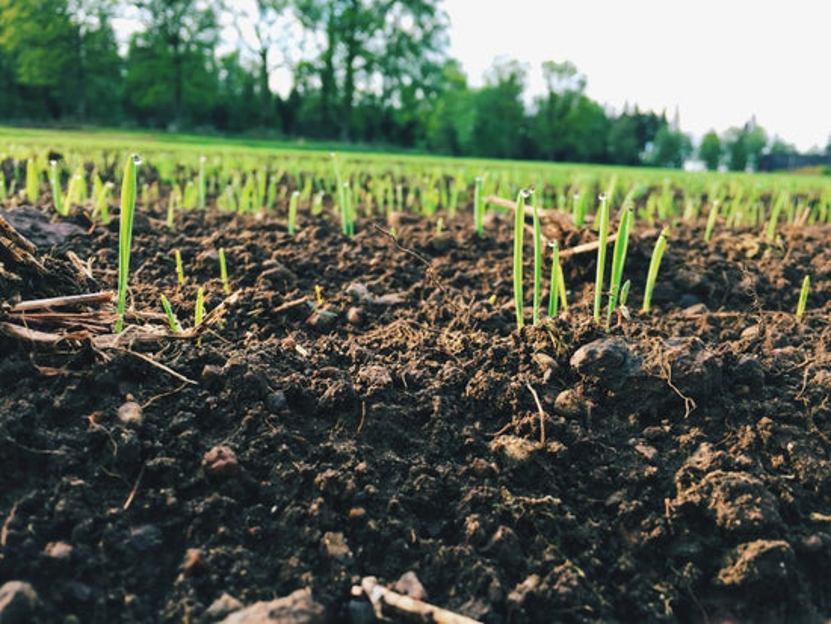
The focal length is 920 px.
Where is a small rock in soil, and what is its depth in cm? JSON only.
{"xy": [759, 565], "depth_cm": 27.7}
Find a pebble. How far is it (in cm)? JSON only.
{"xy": [281, 611], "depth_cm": 25.0}
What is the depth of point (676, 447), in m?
0.318
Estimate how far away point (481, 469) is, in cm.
30.2
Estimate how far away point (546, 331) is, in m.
0.362
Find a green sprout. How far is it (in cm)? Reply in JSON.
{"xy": [126, 234], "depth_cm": 32.5}
